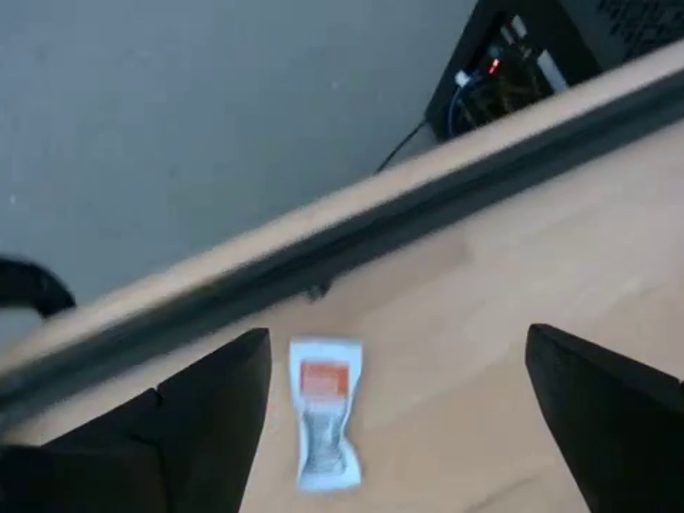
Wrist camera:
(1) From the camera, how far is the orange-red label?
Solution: The distance from the camera to the orange-red label is 7.9 inches.
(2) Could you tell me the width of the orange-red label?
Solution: To fit around the orange-red label, the fingers should spread 0.8 inches.
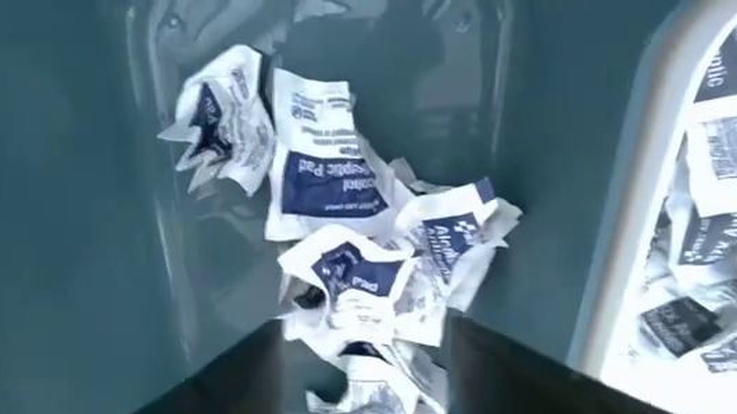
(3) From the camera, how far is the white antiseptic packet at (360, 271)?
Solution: The distance from the camera to the white antiseptic packet at (360, 271) is 5.1 inches.
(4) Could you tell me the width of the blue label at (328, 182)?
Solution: To fit around the blue label at (328, 182), the fingers should spread 0.6 inches.
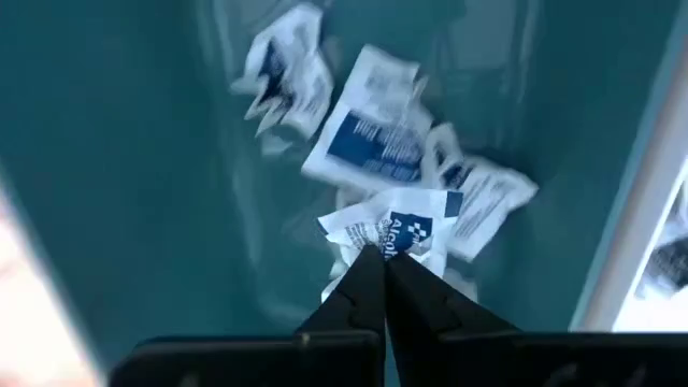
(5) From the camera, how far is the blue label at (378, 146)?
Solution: The distance from the camera to the blue label at (378, 146) is 5.0 inches.
